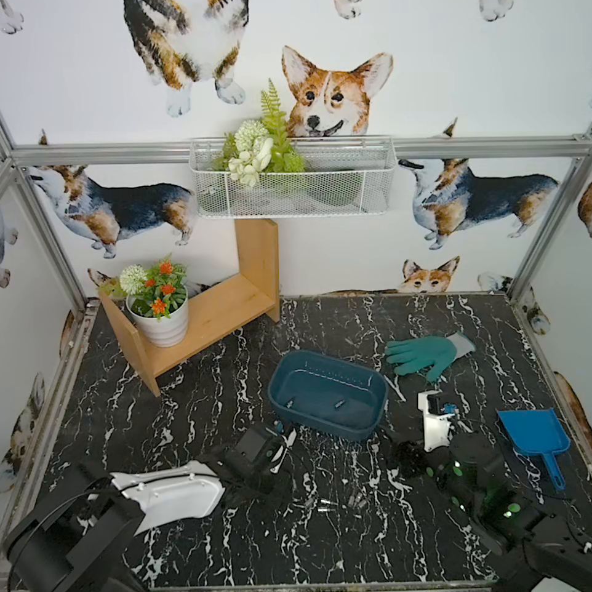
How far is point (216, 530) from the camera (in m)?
0.856
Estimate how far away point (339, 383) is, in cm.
106.6
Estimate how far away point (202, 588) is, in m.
0.799
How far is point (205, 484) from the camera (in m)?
0.608
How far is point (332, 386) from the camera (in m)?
1.061
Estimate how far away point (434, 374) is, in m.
1.070
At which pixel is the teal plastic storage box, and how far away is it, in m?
(330, 396), 1.053 m
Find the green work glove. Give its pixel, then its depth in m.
(409, 356), 1.098 m
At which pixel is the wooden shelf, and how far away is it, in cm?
(218, 312), 113.8 cm
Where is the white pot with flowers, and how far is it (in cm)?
(157, 298), 94.1 cm
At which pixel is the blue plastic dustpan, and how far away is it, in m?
(533, 432), 0.978 m
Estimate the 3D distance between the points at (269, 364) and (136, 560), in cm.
49.4
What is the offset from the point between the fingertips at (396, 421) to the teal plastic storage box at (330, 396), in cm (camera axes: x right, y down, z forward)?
-9.6, -1.8, 21.9
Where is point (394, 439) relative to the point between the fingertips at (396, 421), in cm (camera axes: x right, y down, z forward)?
-2.8, 1.2, -9.4
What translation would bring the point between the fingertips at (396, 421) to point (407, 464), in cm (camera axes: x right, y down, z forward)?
-0.7, 5.3, -9.4
